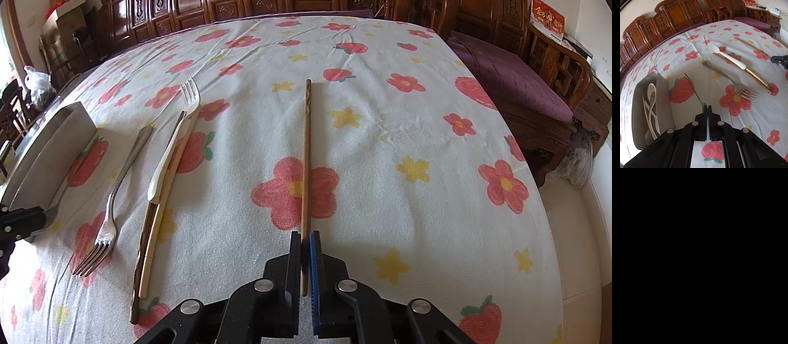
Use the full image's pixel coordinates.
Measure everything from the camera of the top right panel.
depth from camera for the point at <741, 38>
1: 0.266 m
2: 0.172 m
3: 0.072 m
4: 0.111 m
1

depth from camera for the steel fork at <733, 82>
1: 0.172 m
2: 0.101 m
1

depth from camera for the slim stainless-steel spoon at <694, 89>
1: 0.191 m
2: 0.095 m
1

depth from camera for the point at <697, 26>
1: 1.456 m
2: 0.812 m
2

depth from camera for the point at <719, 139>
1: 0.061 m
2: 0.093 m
1

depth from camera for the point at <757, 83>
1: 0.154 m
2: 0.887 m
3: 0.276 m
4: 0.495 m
1

